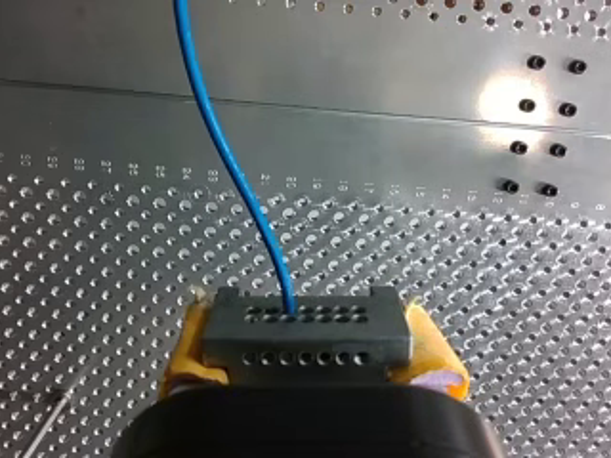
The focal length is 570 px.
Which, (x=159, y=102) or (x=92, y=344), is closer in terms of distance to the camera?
(x=159, y=102)

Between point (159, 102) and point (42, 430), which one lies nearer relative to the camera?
point (159, 102)

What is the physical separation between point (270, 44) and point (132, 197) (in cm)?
15.5

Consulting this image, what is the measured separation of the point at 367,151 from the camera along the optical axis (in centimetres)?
43.4

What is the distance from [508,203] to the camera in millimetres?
448

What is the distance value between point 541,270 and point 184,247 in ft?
0.938

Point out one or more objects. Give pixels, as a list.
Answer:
- blue cable (237, 182)
- grey connector (306, 325)

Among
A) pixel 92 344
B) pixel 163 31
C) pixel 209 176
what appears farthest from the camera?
pixel 92 344

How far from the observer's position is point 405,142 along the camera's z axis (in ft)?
1.420

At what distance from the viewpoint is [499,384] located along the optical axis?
1.619ft

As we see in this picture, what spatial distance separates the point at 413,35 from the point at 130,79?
204mm

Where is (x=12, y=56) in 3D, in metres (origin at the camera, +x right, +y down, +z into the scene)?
(-0.208, -0.122, 0.410)

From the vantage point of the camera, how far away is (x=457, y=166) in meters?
0.439

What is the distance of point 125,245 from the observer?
0.451 metres

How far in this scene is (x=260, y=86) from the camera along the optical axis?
0.419 metres

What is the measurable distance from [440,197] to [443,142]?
42 millimetres

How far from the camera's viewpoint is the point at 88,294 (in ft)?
1.516

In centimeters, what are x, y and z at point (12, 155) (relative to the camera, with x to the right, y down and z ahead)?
(-21.9, -5.5, 43.0)
